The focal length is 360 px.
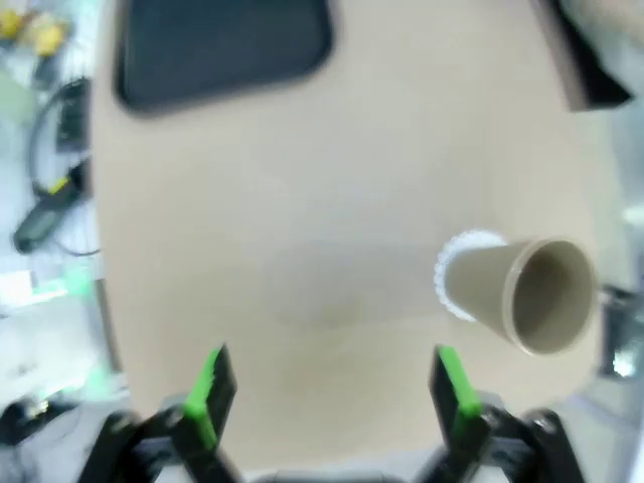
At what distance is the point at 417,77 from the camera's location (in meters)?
0.36

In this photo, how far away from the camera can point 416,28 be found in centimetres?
36.0

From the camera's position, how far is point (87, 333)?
49.5 cm

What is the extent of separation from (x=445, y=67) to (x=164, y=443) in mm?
422

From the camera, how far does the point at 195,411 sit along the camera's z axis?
3.85 inches

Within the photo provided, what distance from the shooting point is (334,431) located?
0.38 m

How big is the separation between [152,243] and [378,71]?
0.31 meters

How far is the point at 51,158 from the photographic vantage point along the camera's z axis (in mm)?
508

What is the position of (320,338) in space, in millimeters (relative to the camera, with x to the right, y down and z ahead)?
(-3, 90, 371)

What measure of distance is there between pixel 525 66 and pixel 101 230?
0.55 meters

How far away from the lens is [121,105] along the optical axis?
1.146 feet

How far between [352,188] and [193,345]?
0.24 metres

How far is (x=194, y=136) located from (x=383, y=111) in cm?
20.4

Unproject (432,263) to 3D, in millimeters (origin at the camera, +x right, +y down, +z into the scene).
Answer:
(114, 12, 369)

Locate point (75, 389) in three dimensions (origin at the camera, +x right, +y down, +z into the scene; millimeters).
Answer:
(-426, 239, 495)

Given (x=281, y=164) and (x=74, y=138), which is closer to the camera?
(x=281, y=164)

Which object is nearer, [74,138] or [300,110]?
[300,110]

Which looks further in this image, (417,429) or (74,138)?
(74,138)

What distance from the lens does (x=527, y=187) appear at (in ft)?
1.21

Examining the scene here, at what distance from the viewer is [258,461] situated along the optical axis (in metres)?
0.38

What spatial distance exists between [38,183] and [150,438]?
2.133ft
